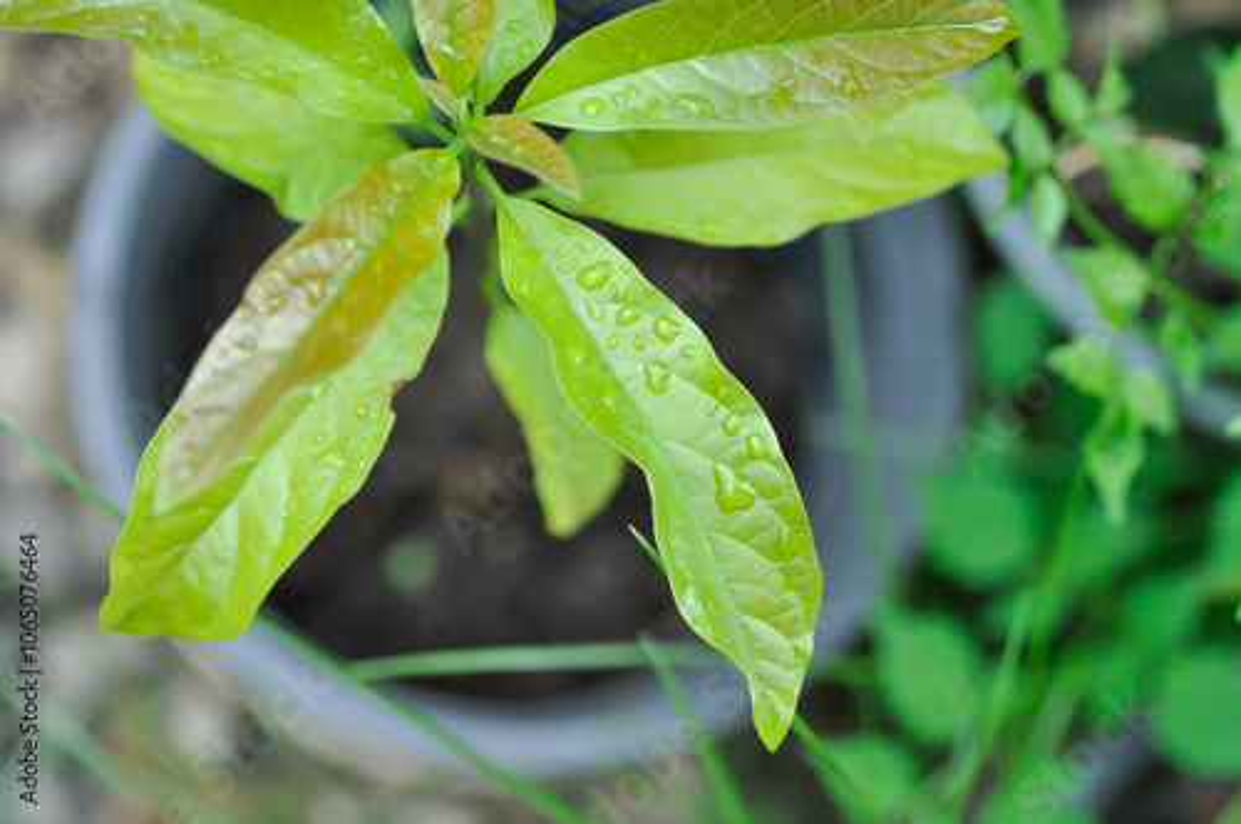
Q: Compare the yellow-green leaf located at 678,447 with the gray plant pot located at 549,730: which one is closer to the camera? Reply in plain English.
A: The closer one is the yellow-green leaf.
Q: For a two-finger grasp, how wide is the gray plant pot located at 549,730? Use centimetres. Reply in plain English.
A: My estimate is 27.9 cm.
Q: How far do you reckon the yellow-green leaf located at 678,447 is from the gray plant pot located at 549,730? Use centimetres. Reply in plain English.
A: It comes to 20.8 cm.
